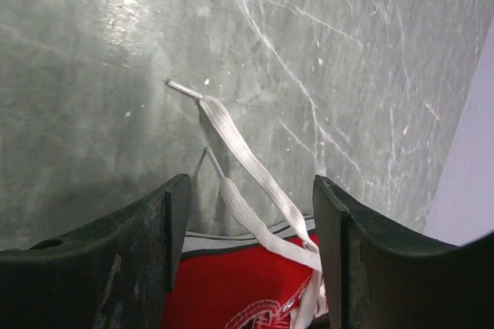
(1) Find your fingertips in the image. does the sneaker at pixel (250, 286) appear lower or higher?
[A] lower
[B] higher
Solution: A
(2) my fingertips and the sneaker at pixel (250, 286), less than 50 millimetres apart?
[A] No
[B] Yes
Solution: A
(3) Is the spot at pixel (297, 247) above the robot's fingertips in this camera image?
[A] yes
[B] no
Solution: B
